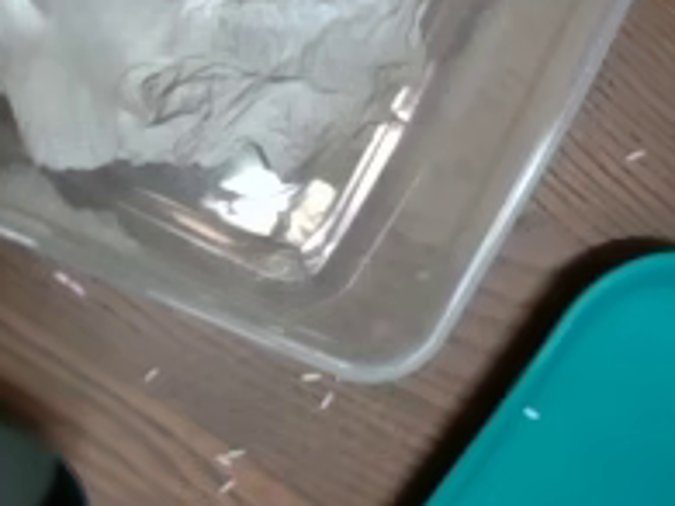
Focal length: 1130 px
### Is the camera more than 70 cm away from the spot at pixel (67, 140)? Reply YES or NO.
NO.

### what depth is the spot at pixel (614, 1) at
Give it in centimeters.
Approximately 25.6 cm.

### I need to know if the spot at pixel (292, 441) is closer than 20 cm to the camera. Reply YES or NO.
NO.

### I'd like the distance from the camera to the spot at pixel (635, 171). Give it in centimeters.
Approximately 37.9 cm.

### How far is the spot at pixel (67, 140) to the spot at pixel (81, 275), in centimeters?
Approximately 6.2 cm.

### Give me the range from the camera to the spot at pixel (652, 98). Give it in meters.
Approximately 0.376 m.

